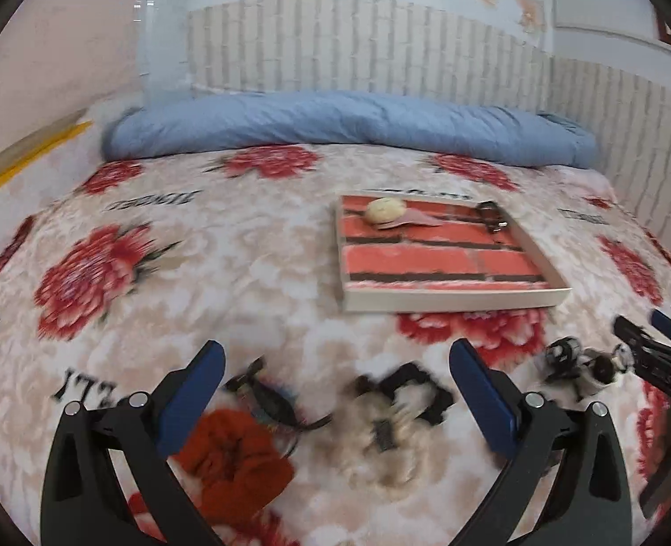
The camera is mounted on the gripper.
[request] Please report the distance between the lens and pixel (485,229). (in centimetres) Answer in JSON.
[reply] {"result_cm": 44.4}
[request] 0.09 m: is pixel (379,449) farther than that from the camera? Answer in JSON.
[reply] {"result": true}
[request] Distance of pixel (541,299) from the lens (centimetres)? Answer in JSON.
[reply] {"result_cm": 28.8}
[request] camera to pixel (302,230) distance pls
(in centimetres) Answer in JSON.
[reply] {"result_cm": 40.4}
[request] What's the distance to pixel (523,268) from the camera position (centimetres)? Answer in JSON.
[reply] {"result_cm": 36.5}
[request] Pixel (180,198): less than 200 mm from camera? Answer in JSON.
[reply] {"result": false}
